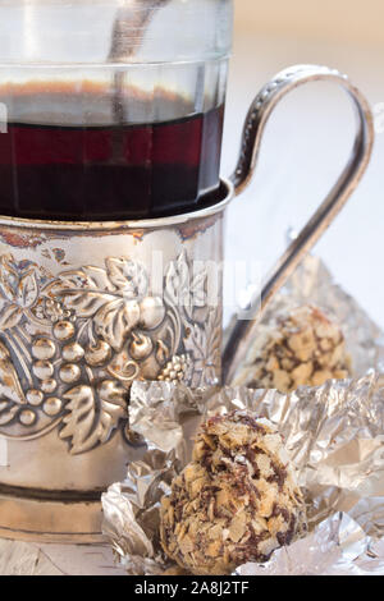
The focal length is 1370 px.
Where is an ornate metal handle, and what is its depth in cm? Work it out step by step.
Position in the image: (323, 211)
Endpoints: (228, 382), (328, 68)
Apparent size = sqrt((328 - 228)**2 + (382 - 68)**2) = 330 px
True size ~ 7.6 cm
Depth = focal length * true size / apparent size = 1370 * 7.6 / 330 = 31.6 cm
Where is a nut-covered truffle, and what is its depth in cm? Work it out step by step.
Position in the image: (232, 498)
Endpoints: (197, 573), (266, 421)
Apparent size = sqrt((266 - 197)**2 + (573 - 421)**2) = 167 px
True size ~ 3.1 cm
Depth = focal length * true size / apparent size = 1370 * 3.1 / 167 = 25.4 cm
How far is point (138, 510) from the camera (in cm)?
27.2
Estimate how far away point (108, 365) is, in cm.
28.0
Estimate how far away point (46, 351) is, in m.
0.277
